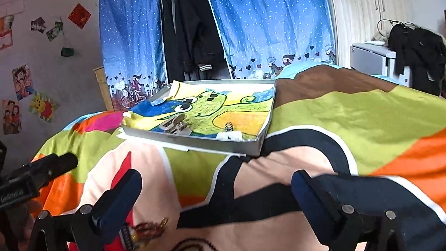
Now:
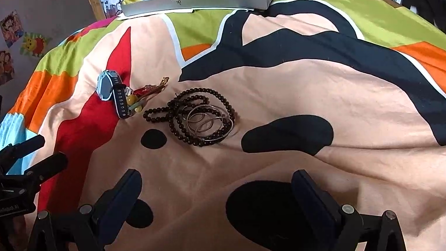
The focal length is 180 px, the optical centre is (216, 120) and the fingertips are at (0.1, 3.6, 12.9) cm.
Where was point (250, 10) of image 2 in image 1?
[243, 155]
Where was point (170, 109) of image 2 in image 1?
out of view
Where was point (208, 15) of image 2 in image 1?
[202, 158]
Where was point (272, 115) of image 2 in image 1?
out of view
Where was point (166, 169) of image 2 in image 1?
out of view
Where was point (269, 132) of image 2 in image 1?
out of view
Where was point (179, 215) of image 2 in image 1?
out of view
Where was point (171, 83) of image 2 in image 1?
[170, 227]
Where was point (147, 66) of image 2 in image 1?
[148, 202]
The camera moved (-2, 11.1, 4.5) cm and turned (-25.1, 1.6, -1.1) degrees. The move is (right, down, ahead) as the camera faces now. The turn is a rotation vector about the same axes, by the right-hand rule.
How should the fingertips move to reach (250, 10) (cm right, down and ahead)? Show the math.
Same point in image 1: (243, 155)
Lens distortion: too large to triangulate
Depth by eye ≈ 25.9 cm
Right of the camera ≈ 5.7 cm
Down from the camera ≈ -18.6 cm
From the fingertips = (right, down, depth) − fingertips = (5.7, -18.6, 25.9) − (0.1, 3.6, 12.9) = (5.6, -22.2, 13.0) cm
Between the fingers? no
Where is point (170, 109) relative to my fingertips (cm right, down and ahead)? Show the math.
Same point in image 1: out of view, so can't triangulate
Depth by eye ≈ 21.7 cm
Right of the camera ≈ -5.7 cm
Down from the camera ≈ -1.3 cm
From the fingertips = (right, down, depth) − fingertips = (-5.7, -1.3, 21.7) − (0.1, 3.6, 12.9) = (-5.8, -4.9, 8.8) cm
Between the fingers? no
